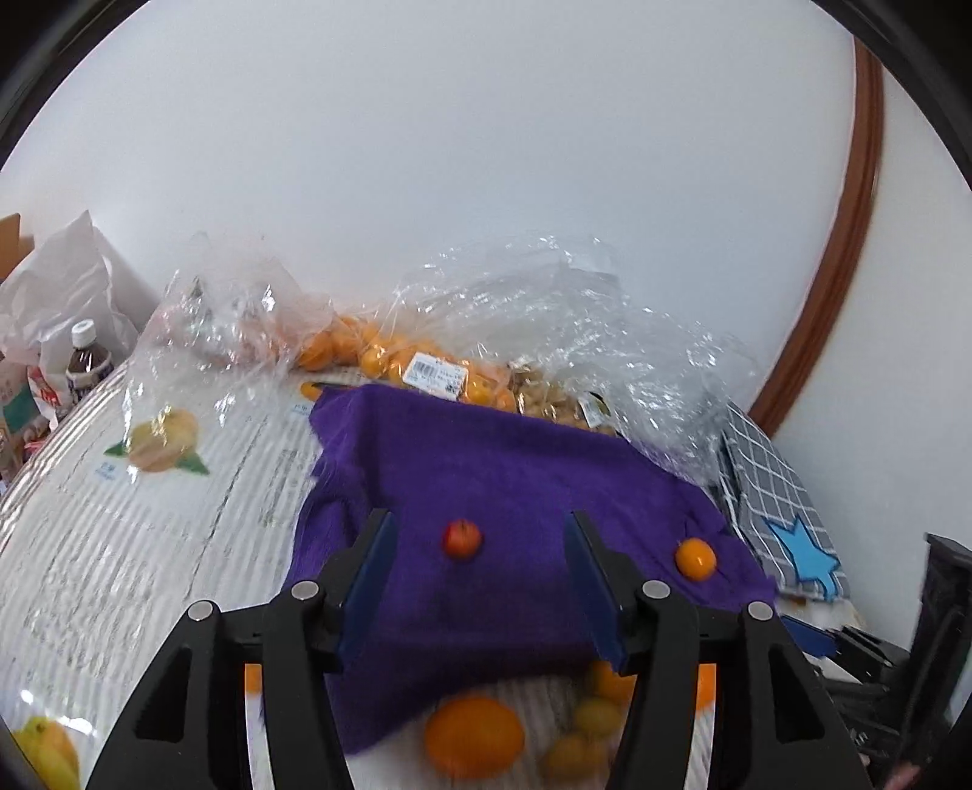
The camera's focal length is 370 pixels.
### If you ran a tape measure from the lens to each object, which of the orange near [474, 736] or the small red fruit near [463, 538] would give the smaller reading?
the orange

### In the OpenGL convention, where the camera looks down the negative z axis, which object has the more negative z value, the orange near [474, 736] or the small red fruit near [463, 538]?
the small red fruit

